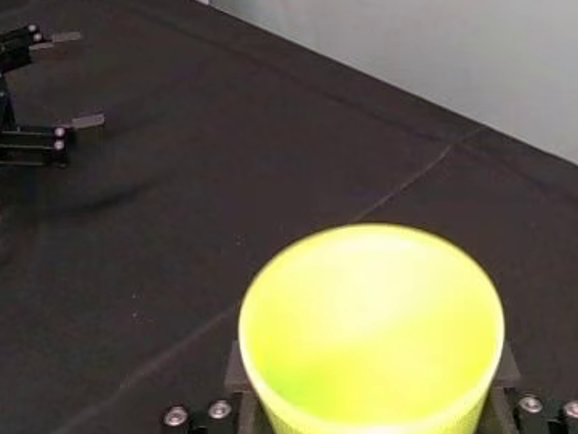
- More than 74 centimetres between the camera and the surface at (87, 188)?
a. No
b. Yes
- a
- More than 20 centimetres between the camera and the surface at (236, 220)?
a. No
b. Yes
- b
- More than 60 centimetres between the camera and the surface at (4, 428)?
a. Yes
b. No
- b
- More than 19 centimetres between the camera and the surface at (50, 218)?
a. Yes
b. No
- a
